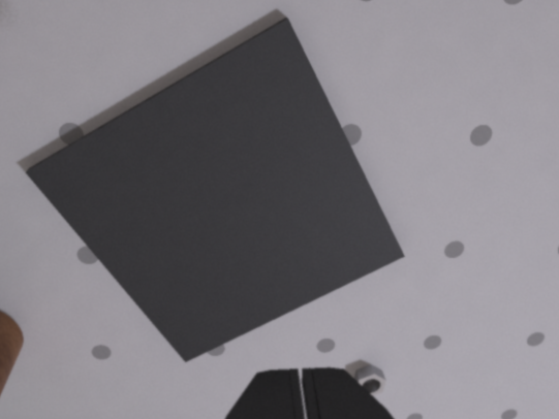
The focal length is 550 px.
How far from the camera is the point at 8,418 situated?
247mm

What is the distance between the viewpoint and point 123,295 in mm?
223

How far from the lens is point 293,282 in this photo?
22.5 cm

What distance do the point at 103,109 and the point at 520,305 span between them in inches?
7.72

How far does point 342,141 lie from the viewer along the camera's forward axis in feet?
0.653

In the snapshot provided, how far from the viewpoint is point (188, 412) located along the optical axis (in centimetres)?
25.7

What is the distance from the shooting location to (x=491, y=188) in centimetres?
22.0

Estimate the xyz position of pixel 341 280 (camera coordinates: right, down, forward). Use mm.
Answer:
(26, 29, 227)

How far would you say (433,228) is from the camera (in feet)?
0.740

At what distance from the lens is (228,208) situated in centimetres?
20.6

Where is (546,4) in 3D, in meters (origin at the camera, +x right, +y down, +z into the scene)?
(0.090, -0.069, 0.190)

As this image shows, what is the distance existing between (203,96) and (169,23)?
0.025 m

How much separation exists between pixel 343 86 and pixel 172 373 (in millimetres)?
147

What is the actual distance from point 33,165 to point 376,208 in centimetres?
12.8
